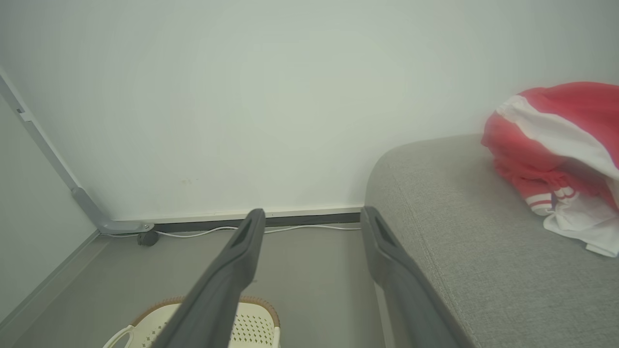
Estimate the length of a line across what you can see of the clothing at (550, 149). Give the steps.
Real size: about 14.8 cm
Edges: (550, 87), (550, 230)
Size in pixels = 230 - 87 = 143 px
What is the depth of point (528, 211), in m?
0.264
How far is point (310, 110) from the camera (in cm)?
63.4
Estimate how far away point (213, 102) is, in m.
0.634
